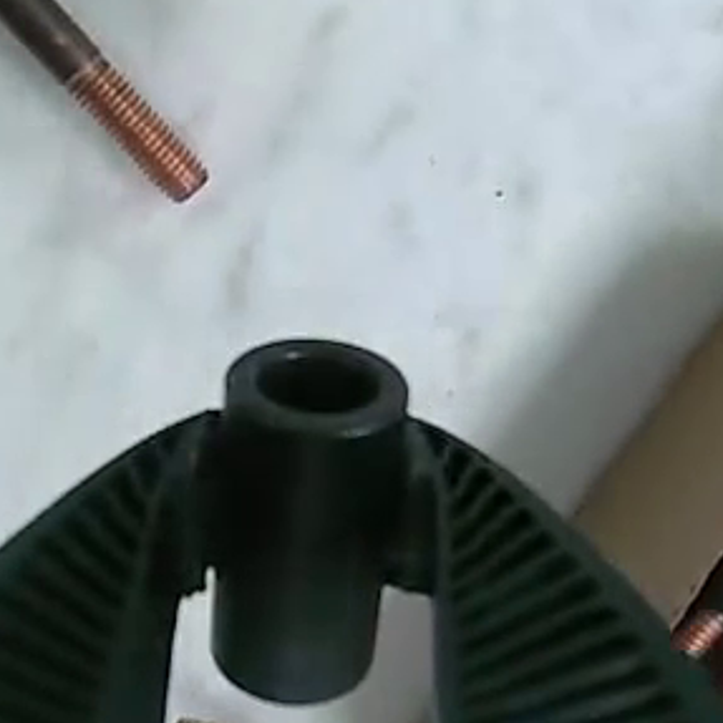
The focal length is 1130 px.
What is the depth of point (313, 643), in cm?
12.9
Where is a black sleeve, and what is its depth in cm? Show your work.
Position in the image: (308, 552)
Edge pixels: (317, 341), (317, 701)
Size in the image = 701 - 341 = 360 px
Physical size: about 4.2 cm
Distance = focal length * physical size / size in the image = 1130 * 4.2 / 360 = 13.2 cm
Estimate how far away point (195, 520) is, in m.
0.123
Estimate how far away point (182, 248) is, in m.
0.216
